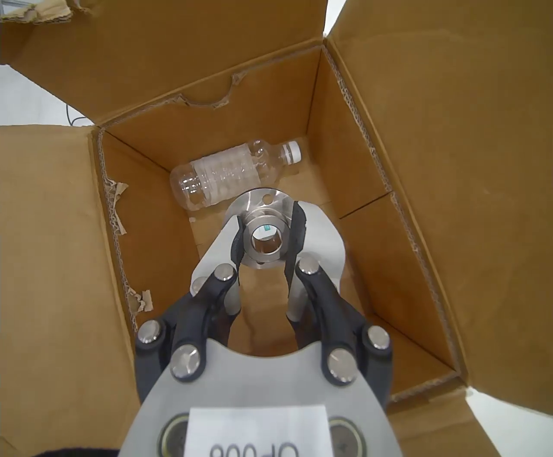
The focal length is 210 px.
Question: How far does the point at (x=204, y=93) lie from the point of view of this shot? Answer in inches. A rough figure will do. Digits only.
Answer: 8

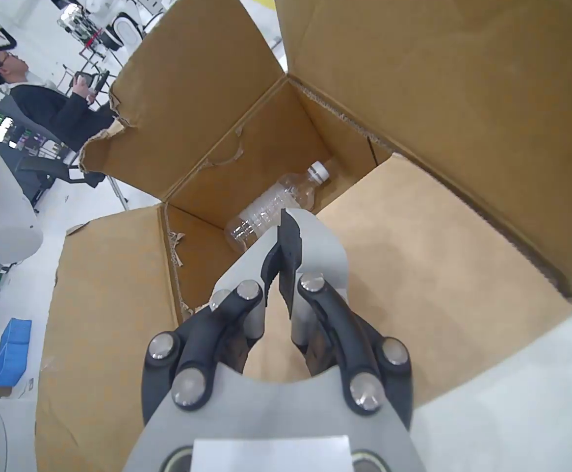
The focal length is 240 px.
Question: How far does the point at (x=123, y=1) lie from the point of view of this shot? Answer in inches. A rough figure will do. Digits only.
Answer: 52

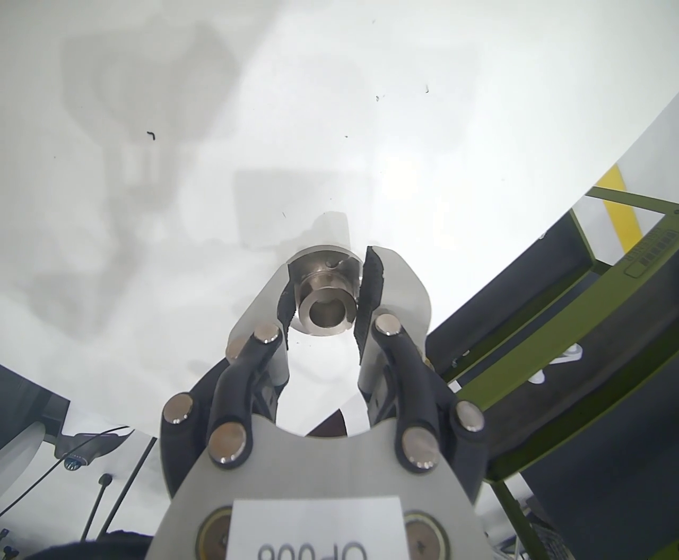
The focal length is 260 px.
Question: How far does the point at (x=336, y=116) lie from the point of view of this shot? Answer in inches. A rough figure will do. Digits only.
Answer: 5

